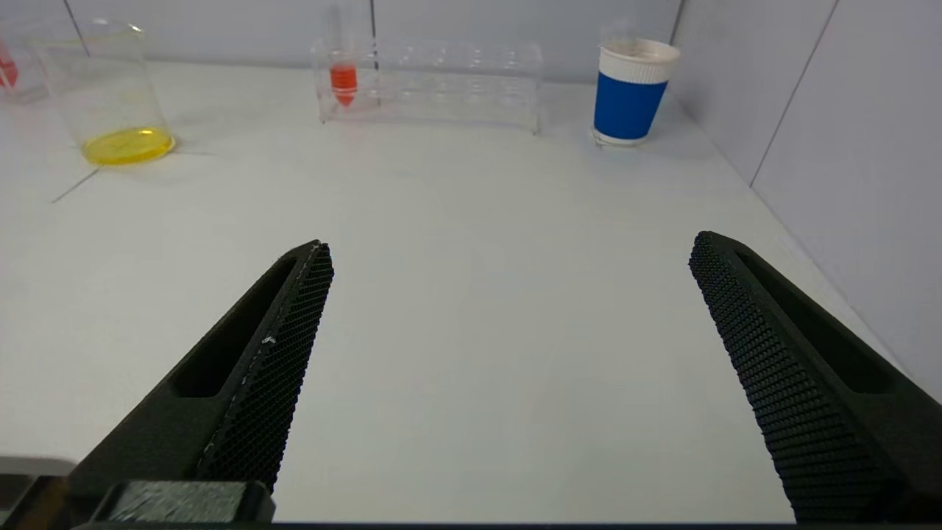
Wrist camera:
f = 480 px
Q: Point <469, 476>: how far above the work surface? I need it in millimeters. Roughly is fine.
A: 0 millimeters
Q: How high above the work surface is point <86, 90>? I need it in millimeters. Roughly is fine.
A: 66 millimeters
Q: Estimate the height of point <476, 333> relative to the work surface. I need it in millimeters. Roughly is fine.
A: 0 millimeters
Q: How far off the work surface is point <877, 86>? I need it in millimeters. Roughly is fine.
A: 120 millimeters
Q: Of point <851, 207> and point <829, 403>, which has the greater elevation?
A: point <829, 403>
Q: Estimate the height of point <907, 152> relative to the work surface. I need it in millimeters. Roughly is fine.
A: 97 millimeters
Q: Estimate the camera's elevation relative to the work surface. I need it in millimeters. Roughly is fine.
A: 212 millimeters
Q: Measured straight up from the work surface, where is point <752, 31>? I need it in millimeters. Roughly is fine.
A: 112 millimeters
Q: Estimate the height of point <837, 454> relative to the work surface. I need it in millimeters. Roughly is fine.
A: 146 millimeters
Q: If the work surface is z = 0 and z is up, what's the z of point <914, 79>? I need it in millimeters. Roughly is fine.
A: 132 millimeters
